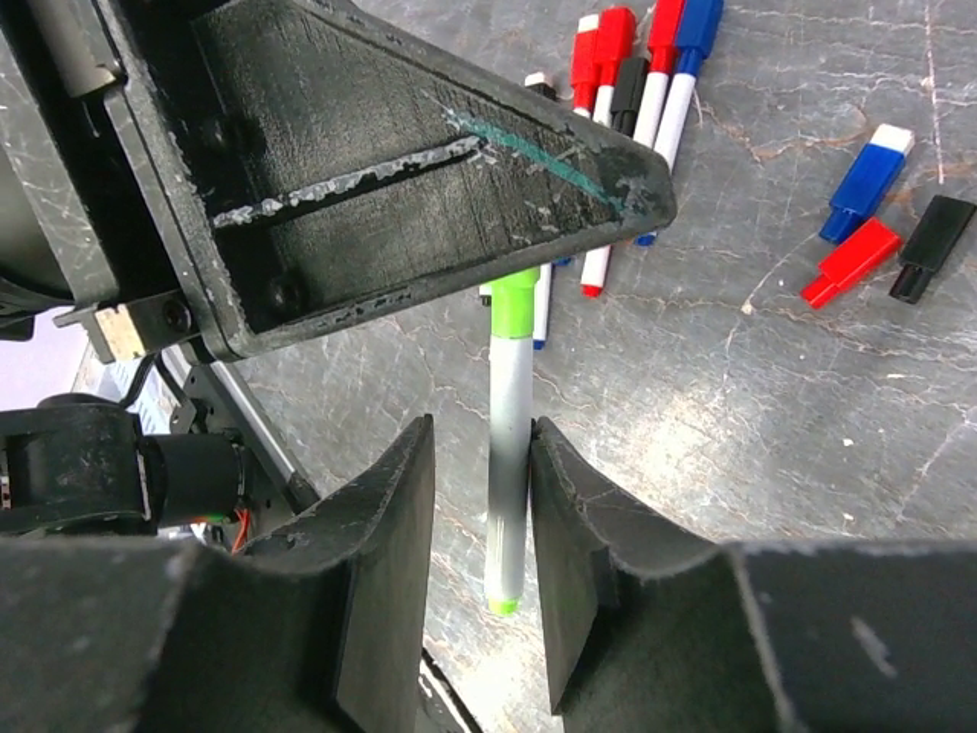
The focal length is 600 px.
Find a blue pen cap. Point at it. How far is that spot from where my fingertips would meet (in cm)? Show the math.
Where the fingertips would meet: at (480, 435), depth ≈ 14.9 cm
Blue pen cap: at (880, 161), depth ≈ 19.8 cm
Forward = object depth − fingertip depth = 19.8 − 14.9 = 4.9 cm
Right of the fingertips ≈ 13.4 cm
Down from the fingertips ≈ -8.7 cm
Total distance = √(forward² + right² + down²) = √(4.9² + 13.4² + (-8.7)²) = 16.7 cm
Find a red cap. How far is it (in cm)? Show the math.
Pixel: (873, 243)
Edges: (837, 249), (860, 278)
Apparent size = √((860 − 837)² + (278 − 249)²) = 37 px
Physical size ≈ 1.2 cm
Depth = focal length × physical size / apparent size = 600 × 1.2 / 37 = 19.5 cm
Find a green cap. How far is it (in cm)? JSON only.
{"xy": [513, 289], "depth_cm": 11.9}
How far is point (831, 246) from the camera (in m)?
0.216
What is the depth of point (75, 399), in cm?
35.6
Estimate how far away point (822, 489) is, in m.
0.212
